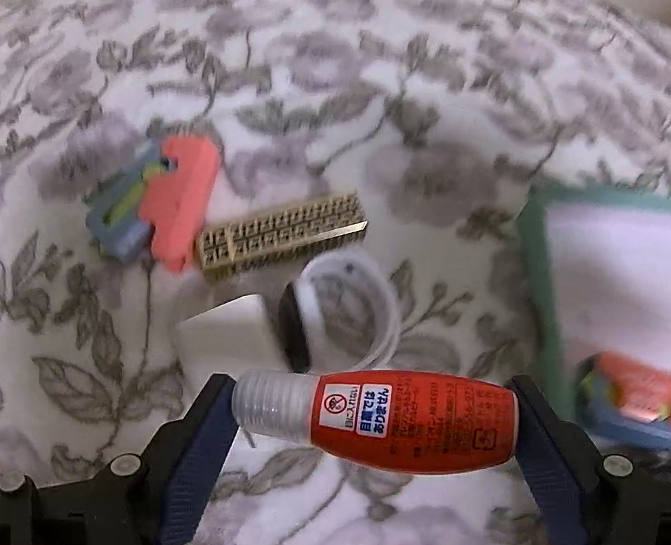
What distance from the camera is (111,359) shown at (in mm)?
181

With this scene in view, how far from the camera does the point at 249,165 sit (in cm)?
22.4

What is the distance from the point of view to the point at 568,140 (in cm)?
24.0

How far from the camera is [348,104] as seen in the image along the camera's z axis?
0.24 meters

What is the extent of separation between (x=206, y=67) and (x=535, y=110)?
0.23 m

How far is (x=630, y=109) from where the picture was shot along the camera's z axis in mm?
261

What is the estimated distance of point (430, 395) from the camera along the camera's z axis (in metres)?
0.10

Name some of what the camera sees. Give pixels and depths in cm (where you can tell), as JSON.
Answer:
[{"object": "orange-blue toy", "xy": [163, 205], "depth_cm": 19.2}, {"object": "white block", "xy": [232, 335], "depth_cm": 16.0}, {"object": "gold patterned bar", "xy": [284, 239], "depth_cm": 19.3}, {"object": "white band", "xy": [349, 308]}, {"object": "small red bottle", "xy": [404, 421], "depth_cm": 9.8}]

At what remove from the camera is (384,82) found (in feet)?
0.82

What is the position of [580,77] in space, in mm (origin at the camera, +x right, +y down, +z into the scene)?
(193, -158, 270)

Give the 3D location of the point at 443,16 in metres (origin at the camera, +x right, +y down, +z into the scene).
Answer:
(0.084, -0.206, 0.287)

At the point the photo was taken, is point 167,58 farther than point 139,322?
Yes

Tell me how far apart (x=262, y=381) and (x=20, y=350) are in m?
0.17

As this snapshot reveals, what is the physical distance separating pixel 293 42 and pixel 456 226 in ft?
0.57

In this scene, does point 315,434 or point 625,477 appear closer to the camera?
point 625,477

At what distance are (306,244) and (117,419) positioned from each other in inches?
4.87

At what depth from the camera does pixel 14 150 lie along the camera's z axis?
0.755 ft

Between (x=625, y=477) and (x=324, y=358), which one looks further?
(x=324, y=358)
